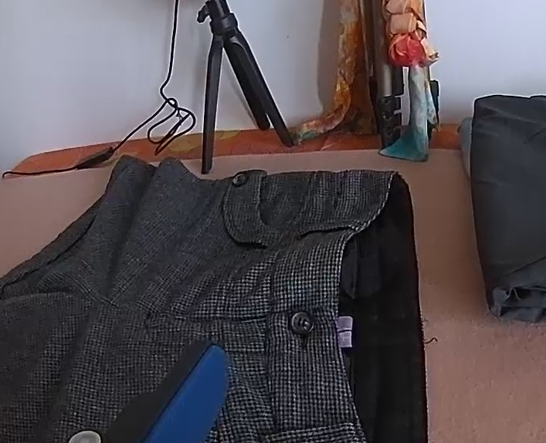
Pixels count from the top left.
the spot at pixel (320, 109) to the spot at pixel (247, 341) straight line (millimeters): 397
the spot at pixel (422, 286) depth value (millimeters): 343
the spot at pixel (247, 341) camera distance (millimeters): 308
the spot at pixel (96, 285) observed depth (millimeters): 366
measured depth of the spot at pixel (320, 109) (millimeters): 623
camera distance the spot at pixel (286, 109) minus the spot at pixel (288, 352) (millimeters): 346
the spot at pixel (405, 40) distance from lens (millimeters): 438
